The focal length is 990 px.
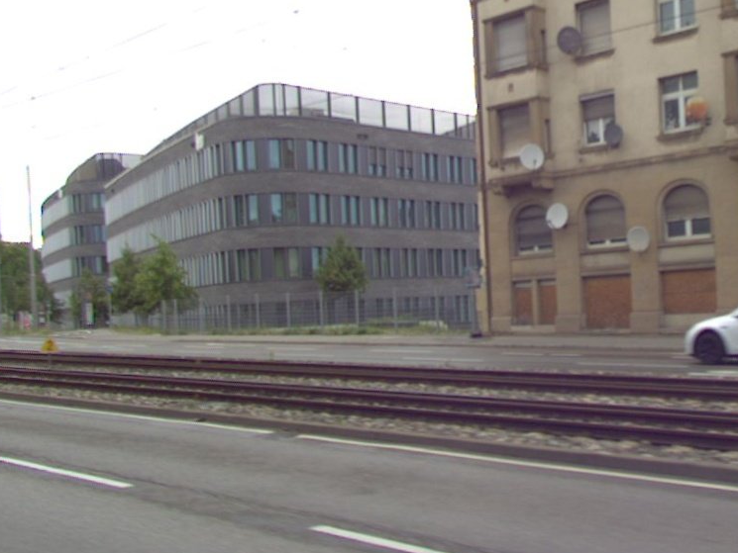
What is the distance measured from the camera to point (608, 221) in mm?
33646

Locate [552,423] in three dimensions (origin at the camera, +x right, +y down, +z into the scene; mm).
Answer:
(2065, 1615, 10930)

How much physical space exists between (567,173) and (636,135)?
10.5 ft

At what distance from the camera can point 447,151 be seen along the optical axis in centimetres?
7896

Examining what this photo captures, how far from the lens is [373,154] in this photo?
74107 millimetres

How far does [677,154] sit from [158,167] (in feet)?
192

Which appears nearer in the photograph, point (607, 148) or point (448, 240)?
point (607, 148)

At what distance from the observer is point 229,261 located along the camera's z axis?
70.3 m

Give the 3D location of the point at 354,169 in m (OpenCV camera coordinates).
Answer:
(-0.89, -7.54, 72.96)

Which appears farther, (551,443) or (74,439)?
(74,439)

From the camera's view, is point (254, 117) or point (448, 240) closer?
point (254, 117)

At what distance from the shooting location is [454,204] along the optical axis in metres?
79.0

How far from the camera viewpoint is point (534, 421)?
1234 centimetres

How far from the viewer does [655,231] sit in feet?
105

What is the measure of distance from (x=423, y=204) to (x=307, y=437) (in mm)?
65262

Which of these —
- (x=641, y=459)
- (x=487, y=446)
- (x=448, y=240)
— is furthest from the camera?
(x=448, y=240)

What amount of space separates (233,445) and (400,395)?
4033 millimetres

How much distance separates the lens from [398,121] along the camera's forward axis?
8055cm

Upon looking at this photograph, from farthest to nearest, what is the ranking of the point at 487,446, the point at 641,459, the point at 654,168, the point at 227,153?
the point at 227,153 → the point at 654,168 → the point at 487,446 → the point at 641,459

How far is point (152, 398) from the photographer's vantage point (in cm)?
1800

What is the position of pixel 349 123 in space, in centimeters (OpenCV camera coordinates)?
(-129, -1138, 7698)

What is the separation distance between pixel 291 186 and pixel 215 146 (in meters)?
6.21

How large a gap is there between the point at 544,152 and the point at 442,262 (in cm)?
4296
